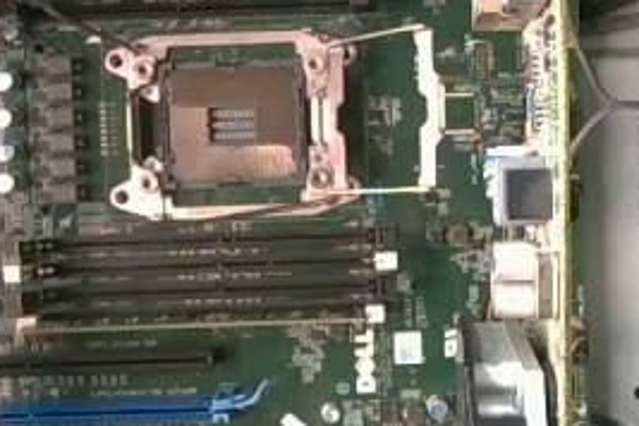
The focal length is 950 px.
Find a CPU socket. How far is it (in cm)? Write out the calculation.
Position in the image: (233, 130)
Edge pixels: (126, 130), (337, 119)
Size in the image = sqrt((337 - 126)^2 + (130 - 119)^2) = 211 px
Actual size ≈ 8.6 cm
Depth = focal length * actual size / size in the image = 950 * 8.6 / 211 = 38.7 cm
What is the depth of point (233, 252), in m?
0.388
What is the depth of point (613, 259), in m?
0.408
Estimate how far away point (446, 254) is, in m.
0.393
